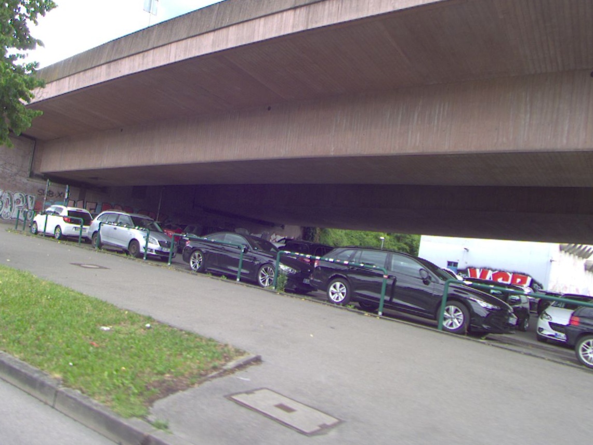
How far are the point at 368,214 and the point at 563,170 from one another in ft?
53.7

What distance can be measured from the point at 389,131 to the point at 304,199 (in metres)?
16.0

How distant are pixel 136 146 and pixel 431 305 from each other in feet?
58.5

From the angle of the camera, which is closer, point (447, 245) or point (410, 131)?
point (410, 131)

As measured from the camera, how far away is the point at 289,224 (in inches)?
1820

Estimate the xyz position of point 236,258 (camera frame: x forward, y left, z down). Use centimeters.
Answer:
(1440, 172, 97)

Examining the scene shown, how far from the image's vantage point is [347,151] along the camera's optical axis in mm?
16977

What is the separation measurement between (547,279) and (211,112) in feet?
119

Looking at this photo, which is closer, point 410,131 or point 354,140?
point 410,131

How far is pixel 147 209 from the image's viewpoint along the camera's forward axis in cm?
3748

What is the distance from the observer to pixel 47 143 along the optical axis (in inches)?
1219

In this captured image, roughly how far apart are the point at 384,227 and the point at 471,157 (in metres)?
21.7

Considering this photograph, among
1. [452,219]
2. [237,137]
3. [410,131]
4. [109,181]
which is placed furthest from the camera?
[109,181]

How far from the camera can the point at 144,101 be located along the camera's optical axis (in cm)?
2084

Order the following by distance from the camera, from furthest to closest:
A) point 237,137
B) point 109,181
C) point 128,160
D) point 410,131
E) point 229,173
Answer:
1. point 109,181
2. point 128,160
3. point 229,173
4. point 237,137
5. point 410,131

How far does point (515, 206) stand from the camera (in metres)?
24.6

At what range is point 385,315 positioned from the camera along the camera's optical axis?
41.4ft

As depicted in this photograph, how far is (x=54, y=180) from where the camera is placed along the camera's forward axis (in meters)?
32.5

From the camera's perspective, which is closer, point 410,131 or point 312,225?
point 410,131

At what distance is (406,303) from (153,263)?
818 centimetres

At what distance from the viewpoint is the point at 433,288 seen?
35.5ft

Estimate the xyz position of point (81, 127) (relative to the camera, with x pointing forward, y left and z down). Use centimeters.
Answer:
(2647, 1152, -489)

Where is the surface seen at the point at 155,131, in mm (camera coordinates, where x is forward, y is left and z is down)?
(23476, 6635, -4119)
